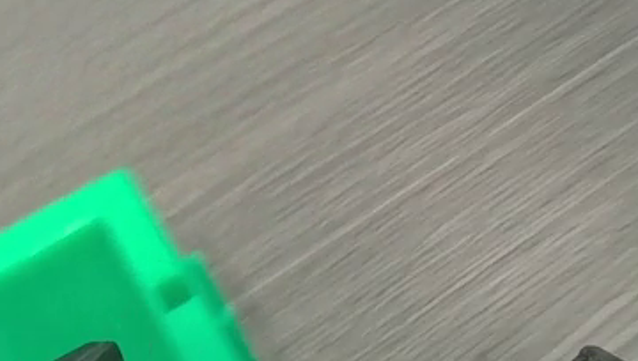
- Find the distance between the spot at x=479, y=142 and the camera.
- Relative to the camera, the spot at x=479, y=142 sits at a depth of 26.0 centimeters.
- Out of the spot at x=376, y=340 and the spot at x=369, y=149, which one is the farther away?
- Of the spot at x=376, y=340 and the spot at x=369, y=149, the one farther from the camera is the spot at x=369, y=149.
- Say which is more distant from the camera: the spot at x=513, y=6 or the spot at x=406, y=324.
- Checking the spot at x=513, y=6 against the spot at x=406, y=324, the farther from the camera turns out to be the spot at x=513, y=6.
